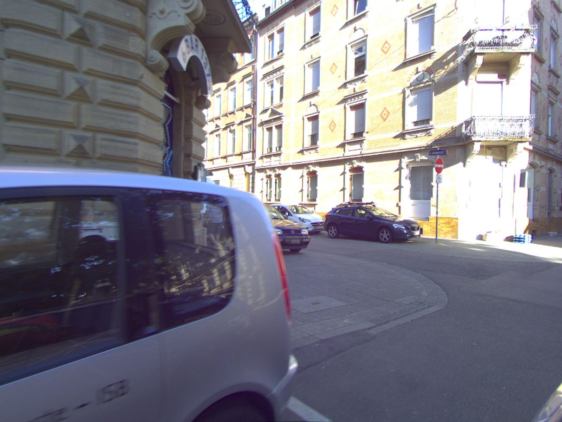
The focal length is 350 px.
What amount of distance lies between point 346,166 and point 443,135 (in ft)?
18.8

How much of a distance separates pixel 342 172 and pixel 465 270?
1277cm

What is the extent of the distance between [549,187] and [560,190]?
76.6 inches

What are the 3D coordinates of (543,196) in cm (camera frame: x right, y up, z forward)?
(1290, 68, 1665)

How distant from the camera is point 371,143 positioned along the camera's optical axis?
60.4 ft

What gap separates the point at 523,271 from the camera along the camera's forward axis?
771 centimetres

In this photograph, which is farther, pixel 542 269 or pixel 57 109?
pixel 542 269

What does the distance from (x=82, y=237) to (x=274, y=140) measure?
2340 centimetres

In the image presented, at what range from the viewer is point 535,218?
16448mm

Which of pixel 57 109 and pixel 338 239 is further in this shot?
pixel 338 239

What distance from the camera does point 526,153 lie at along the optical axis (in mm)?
14933

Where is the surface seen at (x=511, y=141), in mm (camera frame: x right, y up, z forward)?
(9531, 2745, 14052)

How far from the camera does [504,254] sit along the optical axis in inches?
413

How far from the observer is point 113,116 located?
4.62m

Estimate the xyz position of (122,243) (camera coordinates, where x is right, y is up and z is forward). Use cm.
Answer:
(-115, -23, 258)

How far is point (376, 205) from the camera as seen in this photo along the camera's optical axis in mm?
14844

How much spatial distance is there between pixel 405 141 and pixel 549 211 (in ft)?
27.0

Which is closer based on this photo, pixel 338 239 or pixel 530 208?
pixel 338 239

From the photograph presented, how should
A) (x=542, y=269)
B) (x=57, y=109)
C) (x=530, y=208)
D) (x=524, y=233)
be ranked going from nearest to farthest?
(x=57, y=109)
(x=542, y=269)
(x=524, y=233)
(x=530, y=208)

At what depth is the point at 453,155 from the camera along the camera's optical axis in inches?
609

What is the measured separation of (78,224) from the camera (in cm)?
223

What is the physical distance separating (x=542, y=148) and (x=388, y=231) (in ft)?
29.6

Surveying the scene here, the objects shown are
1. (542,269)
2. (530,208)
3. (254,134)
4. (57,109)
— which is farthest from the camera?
(254,134)
